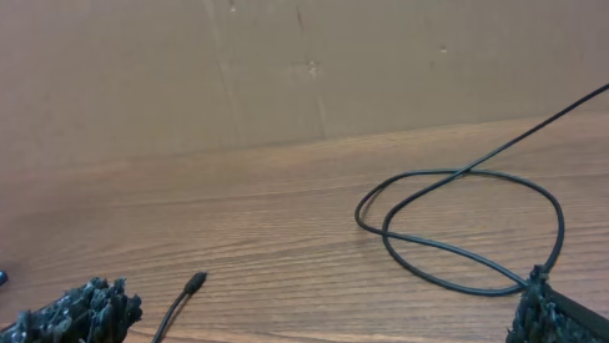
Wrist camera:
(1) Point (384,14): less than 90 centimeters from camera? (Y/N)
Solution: Y
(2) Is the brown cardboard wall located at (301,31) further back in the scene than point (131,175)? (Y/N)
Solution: N
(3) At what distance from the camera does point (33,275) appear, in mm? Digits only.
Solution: 491
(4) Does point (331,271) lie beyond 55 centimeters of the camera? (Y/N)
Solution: N
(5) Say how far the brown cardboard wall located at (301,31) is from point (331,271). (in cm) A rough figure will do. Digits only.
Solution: 36
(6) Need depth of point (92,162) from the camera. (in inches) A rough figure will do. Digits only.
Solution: 32
